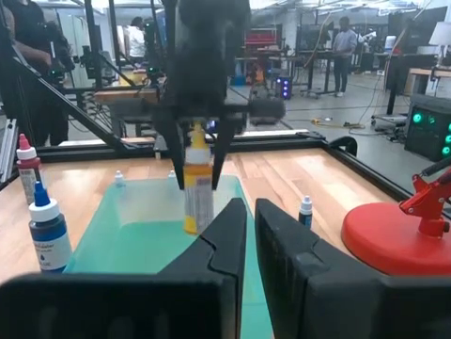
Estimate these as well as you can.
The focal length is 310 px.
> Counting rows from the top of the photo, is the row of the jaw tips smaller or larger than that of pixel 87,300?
Smaller
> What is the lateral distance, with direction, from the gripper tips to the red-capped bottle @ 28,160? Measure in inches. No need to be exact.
10 inches to the left
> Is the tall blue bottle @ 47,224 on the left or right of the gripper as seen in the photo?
Left
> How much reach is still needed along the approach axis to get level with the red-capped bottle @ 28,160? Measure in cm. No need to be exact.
Approximately 25 centimetres
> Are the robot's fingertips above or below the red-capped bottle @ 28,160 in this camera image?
Below
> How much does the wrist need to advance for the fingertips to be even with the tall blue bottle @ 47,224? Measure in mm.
Approximately 146 millimetres
